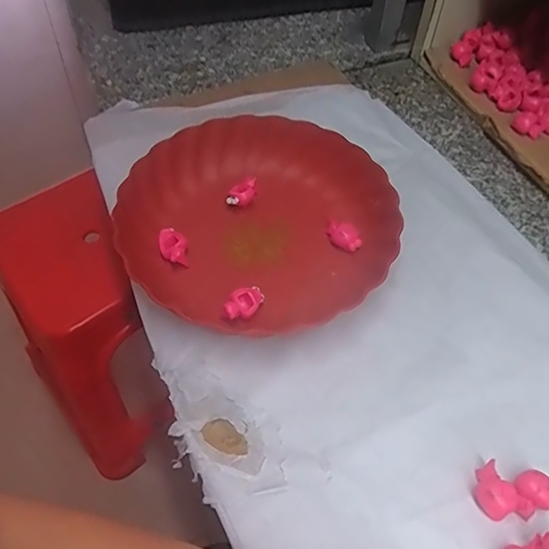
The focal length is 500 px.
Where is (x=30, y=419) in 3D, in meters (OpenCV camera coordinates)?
(-0.588, 0.349, 1.206)

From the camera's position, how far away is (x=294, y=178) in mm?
509

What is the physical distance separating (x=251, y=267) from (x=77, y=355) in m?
0.44

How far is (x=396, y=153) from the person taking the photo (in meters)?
0.54

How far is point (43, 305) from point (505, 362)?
79.6 cm

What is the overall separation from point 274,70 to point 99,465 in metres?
0.83

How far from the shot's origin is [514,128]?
554 millimetres

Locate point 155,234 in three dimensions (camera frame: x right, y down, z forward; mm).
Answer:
(-107, -36, 449)

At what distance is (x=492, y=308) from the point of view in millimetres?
428

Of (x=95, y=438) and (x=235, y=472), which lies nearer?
(x=235, y=472)

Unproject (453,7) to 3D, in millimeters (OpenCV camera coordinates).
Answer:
(215, -321, 599)

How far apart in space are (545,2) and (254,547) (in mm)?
681

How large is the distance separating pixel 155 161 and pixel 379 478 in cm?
33.6

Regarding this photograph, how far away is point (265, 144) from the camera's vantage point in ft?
1.68

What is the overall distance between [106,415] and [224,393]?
603 mm

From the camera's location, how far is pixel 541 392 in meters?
0.39

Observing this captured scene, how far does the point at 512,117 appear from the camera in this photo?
56.1 cm

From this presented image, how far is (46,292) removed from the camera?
89.5 centimetres

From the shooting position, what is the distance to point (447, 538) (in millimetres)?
328

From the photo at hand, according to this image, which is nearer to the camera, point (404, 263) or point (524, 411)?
point (524, 411)

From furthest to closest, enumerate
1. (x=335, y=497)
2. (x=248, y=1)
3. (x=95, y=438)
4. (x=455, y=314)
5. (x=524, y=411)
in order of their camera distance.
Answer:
(x=95, y=438)
(x=248, y=1)
(x=455, y=314)
(x=524, y=411)
(x=335, y=497)

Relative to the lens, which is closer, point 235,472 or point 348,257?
point 235,472

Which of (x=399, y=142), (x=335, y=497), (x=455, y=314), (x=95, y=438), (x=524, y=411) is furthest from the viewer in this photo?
(x=95, y=438)
